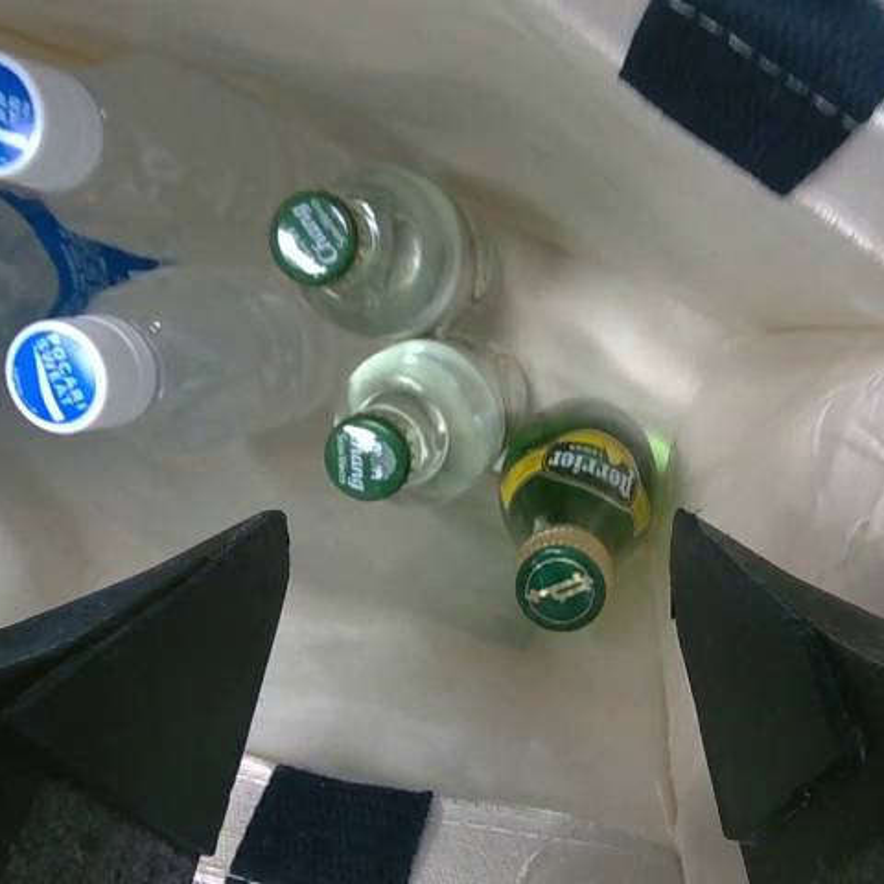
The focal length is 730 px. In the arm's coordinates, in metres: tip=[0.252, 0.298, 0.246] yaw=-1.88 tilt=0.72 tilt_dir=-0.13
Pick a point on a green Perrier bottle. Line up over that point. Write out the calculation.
Green Perrier bottle: pixel (579, 487)
Spot straight below the gripper: (545, 425)
Gap right in the image ≈ 0.016 m
Gap up in the image ≈ -0.014 m
Image right, in the arm's axes = (cos(yaw), sin(yaw)) = (cos(-1.88), sin(-1.88)) = (-0.304, -0.953)
Image up, in the arm's axes = (-sin(yaw), cos(yaw)) = (0.953, -0.304)
Move = gap right * image right + gap up * image up = 0.016 * (-0.304, -0.953) + (-0.014) * (0.953, -0.304) = (-0.018, -0.011) m
New position = tip + move = (0.252, 0.298) + (-0.018, -0.011) = (0.234, 0.287) m
Length of the move = sqrt((-0.018)^2 + (-0.011)^2) = 0.021 m
Lined up already (within 0.02 m)? 0.021 >= 0.02, so no
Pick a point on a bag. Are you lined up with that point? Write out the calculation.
Bag: pixel (848, 350)
Spot straight below the gripper: (545, 425)
Gap right in the image ≈ 0.087 m
Gap up in the image ≈ 0.034 m
Image right, in the arm's axes = (cos(yaw), sin(yaw)) = (cos(-1.88), sin(-1.88)) = (-0.304, -0.953)
Image up, in the arm's axes = (-sin(yaw), cos(yaw)) = (0.953, -0.304)
Move = gap right * image right + gap up * image up = 0.087 * (-0.304, -0.953) + 0.034 * (0.953, -0.304) = (0.006, -0.093) m
New position = tip + move = (0.252, 0.298) + (0.006, -0.093) = (0.258, 0.205) m
Length of the move = sqrt(0.006^2 + (-0.093)^2) = 0.093 m
Lined up (within 0.02 m)? 0.093 >= 0.02, so no
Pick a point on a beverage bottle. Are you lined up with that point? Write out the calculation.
Beverage bottle: pixel (385, 256)
Spot straight below the gripper: (545, 425)
Gap right in the image ≈ -0.049 m
Gap up in the image ≈ 0.062 m
Image right, in the arm's axes = (cos(yaw), sin(yaw)) = (cos(-1.88), sin(-1.88)) = (-0.304, -0.953)
Image up, in the arm's axes = (-sin(yaw), cos(yaw)) = (0.953, -0.304)
Move = gap right * image right + gap up * image up = -0.049 * (-0.304, -0.953) + 0.062 * (0.953, -0.304) = (0.074, 0.028) m
New position = tip + move = (0.252, 0.298) + (0.074, 0.028) = (0.326, 0.326) m
Length of the move = sqrt(0.074^2 + 0.028^2) = 0.079 m
Lined up (within 0.02 m)? 0.079 >= 0.02, so no
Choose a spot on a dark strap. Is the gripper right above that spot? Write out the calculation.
Dark strap: pixel (770, 81)
Spot straight below the gripper: (545, 425)
Gap right in the image ≈ 0.050 m
Gap up in the image ≈ 0.079 m
Image right, in the arm's axes = (cos(yaw), sin(yaw)) = (cos(-1.88), sin(-1.88)) = (-0.304, -0.953)
Image up, in the arm's axes = (-sin(yaw), cos(yaw)) = (0.953, -0.304)
Move = gap right * image right + gap up * image up = 0.050 * (-0.304, -0.953) + 0.079 * (0.953, -0.304) = (0.060, -0.072) m
New position = tip + move = (0.252, 0.298) + (0.060, -0.072) = (0.312, 0.226) m
Length of the move = sqrt(0.060^2 + (-0.072)^2) = 0.094 m
Lined up (within 0.02 m)? 0.094 >= 0.02, so no
